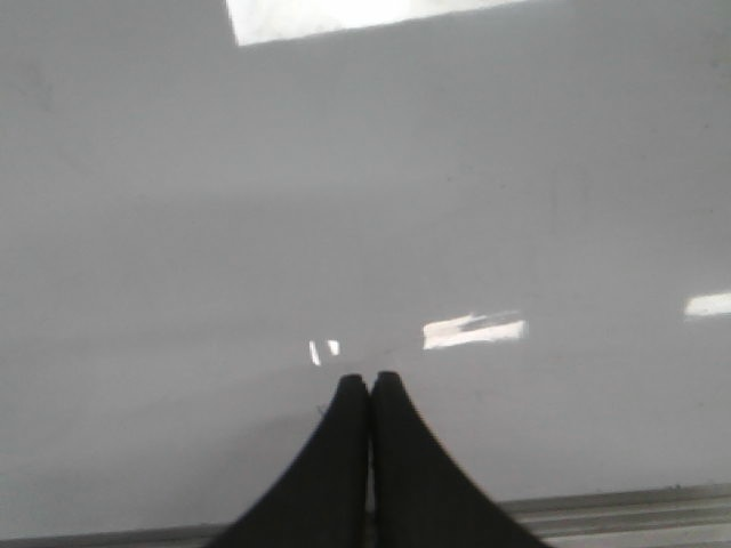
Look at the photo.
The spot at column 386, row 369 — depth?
About 14.9 centimetres
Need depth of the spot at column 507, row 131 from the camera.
About 15.0 centimetres
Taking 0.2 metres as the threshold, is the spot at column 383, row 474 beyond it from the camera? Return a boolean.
False
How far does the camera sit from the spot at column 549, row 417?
About 14.8 centimetres
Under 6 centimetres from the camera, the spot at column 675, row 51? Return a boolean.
False
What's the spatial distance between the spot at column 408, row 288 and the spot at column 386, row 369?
About 2.2 centimetres
